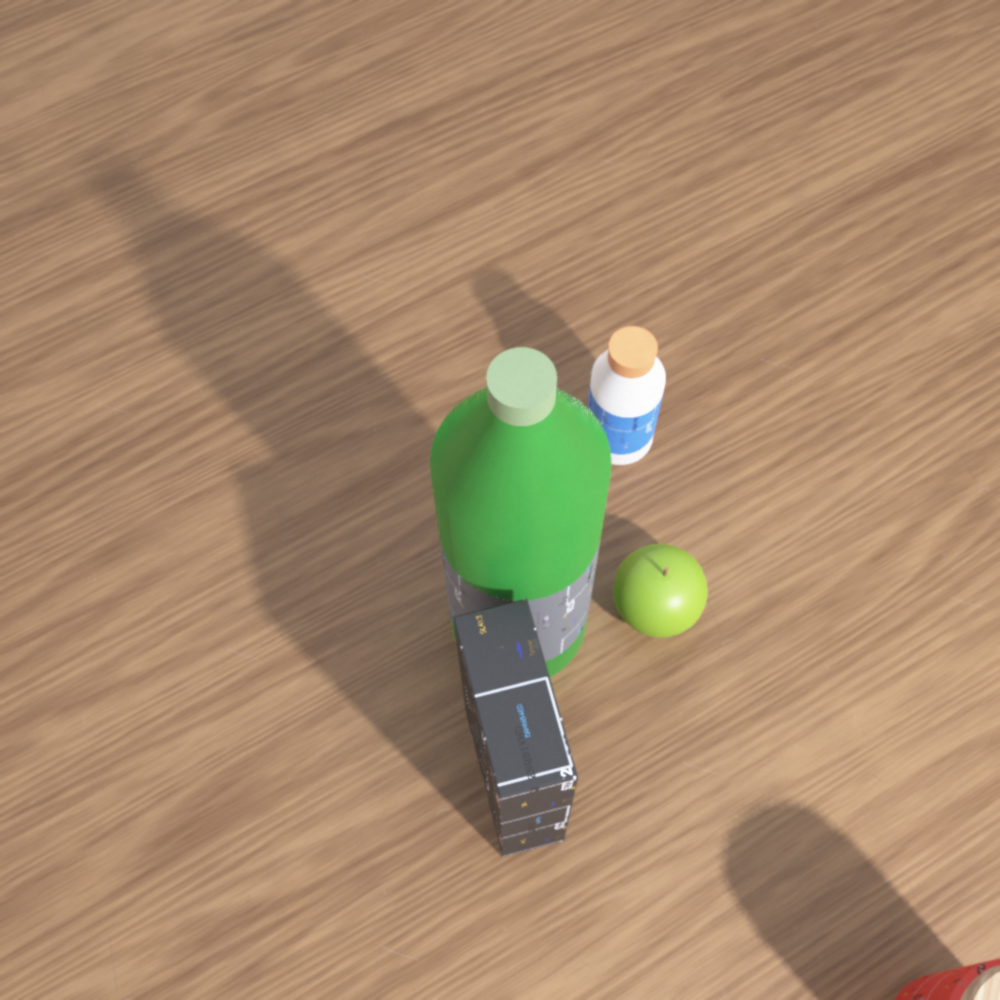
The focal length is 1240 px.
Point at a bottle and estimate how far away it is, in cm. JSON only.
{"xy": [522, 500], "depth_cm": 56.4}
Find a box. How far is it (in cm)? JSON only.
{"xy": [515, 726], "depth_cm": 59.6}
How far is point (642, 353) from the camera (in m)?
0.759
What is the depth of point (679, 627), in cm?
77.0
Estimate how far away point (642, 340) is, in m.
0.763
